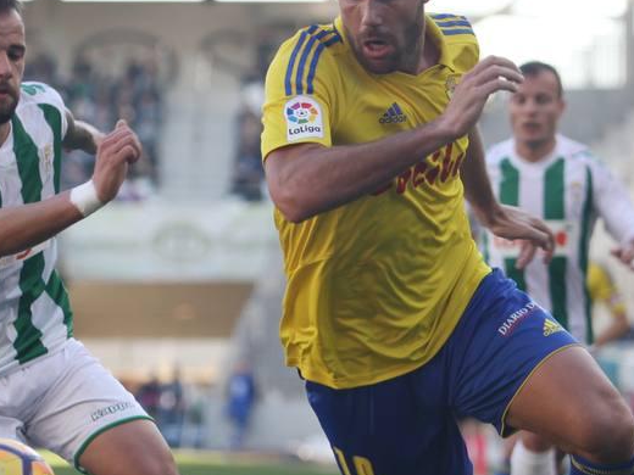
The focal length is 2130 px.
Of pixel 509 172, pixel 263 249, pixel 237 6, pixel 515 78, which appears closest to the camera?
pixel 515 78

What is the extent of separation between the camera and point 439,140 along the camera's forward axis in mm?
5516

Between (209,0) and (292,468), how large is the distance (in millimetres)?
23432

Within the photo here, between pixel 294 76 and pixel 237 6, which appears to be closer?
pixel 294 76

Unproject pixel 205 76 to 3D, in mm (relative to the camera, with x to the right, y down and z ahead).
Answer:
(-2633, -3813, 50533)

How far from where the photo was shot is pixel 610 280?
11742 millimetres

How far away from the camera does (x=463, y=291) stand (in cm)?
616

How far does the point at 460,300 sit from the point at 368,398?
1.33 feet

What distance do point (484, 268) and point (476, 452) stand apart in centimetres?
2079

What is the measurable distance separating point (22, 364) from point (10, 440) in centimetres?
42

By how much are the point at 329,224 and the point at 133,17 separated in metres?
45.1

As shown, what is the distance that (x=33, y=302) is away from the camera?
6881 millimetres

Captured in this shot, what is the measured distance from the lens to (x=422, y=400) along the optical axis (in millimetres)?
6005

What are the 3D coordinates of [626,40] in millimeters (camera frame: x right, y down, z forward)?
(6630, -4221, 45697)

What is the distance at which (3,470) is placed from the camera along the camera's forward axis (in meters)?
6.10

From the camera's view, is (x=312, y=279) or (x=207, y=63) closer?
(x=312, y=279)

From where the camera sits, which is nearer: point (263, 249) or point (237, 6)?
point (263, 249)

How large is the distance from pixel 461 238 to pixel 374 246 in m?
0.34

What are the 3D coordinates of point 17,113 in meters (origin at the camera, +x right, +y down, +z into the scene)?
(-0.98, -0.40, 6.98)

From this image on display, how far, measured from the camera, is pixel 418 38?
611 cm

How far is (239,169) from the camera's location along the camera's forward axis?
44.0 metres

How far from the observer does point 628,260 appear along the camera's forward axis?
898 cm

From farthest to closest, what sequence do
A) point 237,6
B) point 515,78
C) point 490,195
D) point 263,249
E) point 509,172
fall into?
point 237,6
point 263,249
point 509,172
point 490,195
point 515,78
